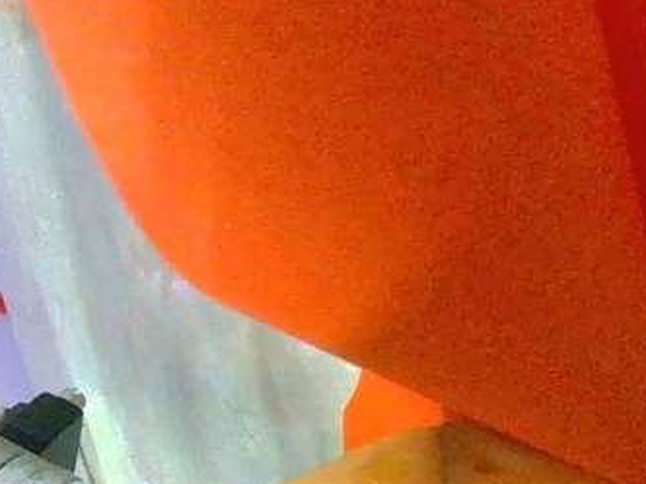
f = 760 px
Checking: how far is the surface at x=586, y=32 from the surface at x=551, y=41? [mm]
3 mm
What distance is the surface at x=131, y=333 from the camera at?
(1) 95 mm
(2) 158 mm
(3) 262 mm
(3)
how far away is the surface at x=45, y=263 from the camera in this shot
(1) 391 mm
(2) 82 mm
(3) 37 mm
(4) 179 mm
(1)
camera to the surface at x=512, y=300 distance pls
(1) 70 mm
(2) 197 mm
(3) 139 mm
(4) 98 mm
(1)
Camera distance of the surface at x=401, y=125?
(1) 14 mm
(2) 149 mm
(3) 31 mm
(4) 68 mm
(4)
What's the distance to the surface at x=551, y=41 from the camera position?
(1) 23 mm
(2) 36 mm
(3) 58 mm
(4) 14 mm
(3)
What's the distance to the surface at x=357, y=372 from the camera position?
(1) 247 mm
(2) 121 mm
(2)
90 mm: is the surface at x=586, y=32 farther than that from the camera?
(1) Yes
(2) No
(2)
